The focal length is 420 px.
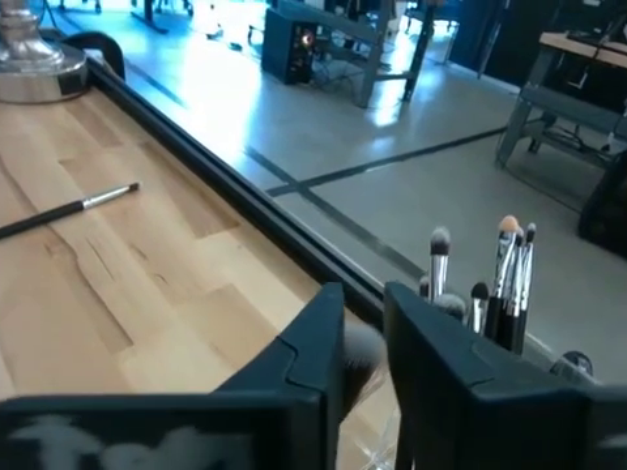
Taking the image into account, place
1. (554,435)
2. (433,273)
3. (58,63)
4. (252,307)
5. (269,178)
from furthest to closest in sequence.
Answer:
(269,178), (58,63), (252,307), (433,273), (554,435)

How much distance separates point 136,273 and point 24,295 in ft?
0.207

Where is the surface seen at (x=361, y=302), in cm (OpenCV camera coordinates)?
(3.2, 4.5, 28.7)

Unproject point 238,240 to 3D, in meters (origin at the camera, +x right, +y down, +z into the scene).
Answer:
(-0.059, 0.005, 0.337)

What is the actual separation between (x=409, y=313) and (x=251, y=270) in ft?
0.770

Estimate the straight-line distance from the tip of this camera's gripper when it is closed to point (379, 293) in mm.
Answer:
181

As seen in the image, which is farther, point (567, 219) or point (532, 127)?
point (532, 127)

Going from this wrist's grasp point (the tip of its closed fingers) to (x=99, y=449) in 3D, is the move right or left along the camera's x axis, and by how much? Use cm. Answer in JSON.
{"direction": "left", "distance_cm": 3.2}

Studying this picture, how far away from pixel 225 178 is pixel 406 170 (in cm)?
220.1

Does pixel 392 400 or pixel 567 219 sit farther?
pixel 567 219

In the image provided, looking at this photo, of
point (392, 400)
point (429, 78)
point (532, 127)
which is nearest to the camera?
point (392, 400)

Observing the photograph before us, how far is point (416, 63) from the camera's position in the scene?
11.215ft

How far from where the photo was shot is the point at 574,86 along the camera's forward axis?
236.8 cm

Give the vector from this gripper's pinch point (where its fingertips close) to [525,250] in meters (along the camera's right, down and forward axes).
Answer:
(0.080, -0.011, 0.078)

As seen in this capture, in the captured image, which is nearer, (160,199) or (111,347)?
(111,347)

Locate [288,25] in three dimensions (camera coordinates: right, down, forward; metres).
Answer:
(-0.188, -1.567, 3.163)

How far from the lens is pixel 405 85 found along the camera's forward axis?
3632 mm

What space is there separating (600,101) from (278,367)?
284.5 centimetres

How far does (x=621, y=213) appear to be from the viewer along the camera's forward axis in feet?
6.673

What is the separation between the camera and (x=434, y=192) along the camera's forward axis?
2.304 metres

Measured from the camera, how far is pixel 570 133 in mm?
2672

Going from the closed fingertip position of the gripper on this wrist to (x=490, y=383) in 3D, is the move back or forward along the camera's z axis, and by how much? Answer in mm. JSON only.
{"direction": "back", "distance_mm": 50}

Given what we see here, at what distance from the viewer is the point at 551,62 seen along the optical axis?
238.9 cm

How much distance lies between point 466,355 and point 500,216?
2.348 metres

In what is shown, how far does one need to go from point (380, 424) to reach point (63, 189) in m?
0.307

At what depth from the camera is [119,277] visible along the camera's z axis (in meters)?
0.286

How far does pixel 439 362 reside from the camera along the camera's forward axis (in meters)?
0.069
